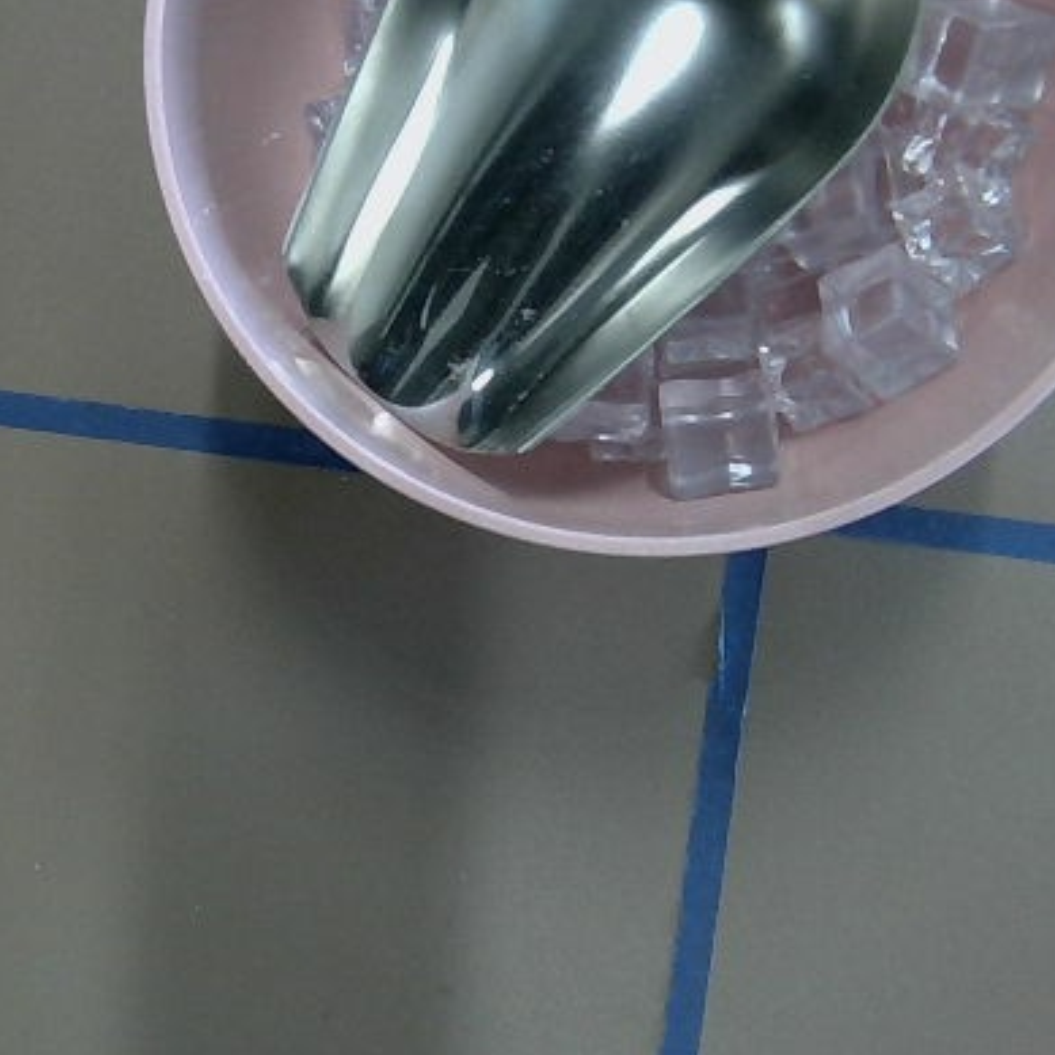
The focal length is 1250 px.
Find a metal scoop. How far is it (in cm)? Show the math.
Position in the image: (611, 77)
Opposite edges: (379, 31), (791, 213)
Size in pixels = √((791 − 379)² + (213 − 31)²) = 450 px
Real size ≈ 9.3 cm
Distance from the camera = focal length × real size / size in pixels = 1250 × 9.3 / 450 = 25.8 cm
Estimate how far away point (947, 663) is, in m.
0.325
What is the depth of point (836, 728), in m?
0.327
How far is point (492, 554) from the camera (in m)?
0.338
